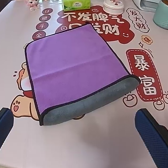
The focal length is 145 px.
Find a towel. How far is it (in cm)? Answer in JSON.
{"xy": [71, 71], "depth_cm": 43.5}
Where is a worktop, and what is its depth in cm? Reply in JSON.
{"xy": [97, 144], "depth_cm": 30.4}
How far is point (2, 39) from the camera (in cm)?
56.0
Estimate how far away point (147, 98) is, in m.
0.372
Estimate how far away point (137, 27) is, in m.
0.586
